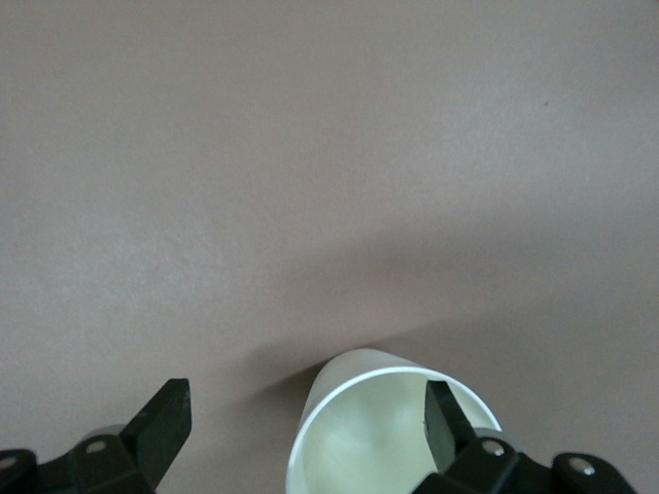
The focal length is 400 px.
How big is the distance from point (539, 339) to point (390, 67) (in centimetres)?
17.4

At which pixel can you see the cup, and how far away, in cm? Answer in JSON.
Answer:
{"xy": [355, 442], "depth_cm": 21.1}

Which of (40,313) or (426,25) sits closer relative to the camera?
(40,313)

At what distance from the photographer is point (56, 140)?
0.681ft

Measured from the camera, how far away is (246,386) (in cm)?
21.1

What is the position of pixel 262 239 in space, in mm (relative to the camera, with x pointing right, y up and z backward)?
(-38, 7, -214)

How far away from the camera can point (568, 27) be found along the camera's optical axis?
0.757 ft

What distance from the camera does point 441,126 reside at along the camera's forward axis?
0.732ft

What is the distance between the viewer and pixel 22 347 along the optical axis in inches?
8.01

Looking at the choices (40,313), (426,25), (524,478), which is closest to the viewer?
(524,478)

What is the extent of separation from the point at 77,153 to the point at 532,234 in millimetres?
252

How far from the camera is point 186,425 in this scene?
14.9 cm

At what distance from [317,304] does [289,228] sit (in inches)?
1.70

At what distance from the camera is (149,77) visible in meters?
0.212

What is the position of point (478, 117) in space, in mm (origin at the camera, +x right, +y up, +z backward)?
(82, 76, -225)

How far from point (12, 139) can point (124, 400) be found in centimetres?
14.8

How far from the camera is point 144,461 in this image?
0.382 feet
